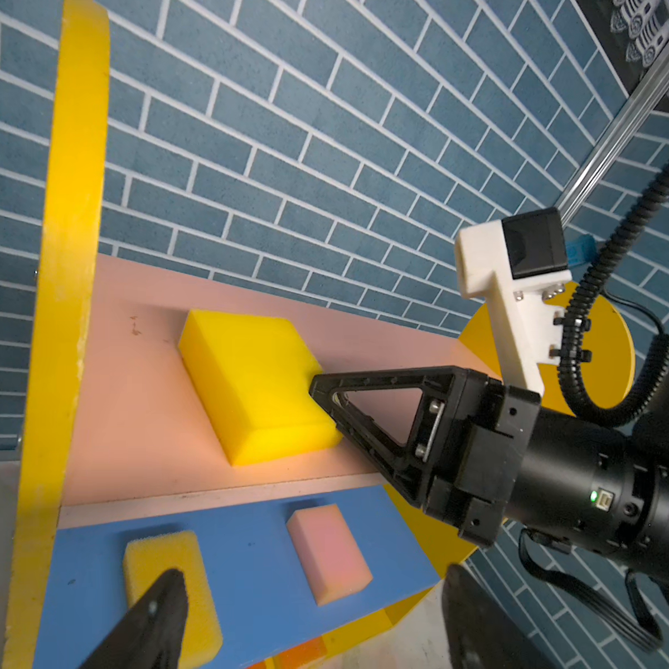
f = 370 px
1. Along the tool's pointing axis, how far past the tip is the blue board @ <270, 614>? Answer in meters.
approx. 0.186 meters
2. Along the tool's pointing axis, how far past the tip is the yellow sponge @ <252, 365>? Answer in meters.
approx. 0.117 meters
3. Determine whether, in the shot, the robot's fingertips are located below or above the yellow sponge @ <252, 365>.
below
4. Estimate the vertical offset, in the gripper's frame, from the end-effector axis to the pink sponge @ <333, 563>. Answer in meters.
down 0.307 meters
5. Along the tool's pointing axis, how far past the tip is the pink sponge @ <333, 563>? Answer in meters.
approx. 0.238 meters
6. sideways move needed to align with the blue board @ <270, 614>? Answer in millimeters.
left 39 millimeters
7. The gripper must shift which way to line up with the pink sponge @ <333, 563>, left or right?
right
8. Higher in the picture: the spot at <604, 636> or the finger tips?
the finger tips
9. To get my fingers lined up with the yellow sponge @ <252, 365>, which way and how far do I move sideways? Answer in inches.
left 1.1 inches
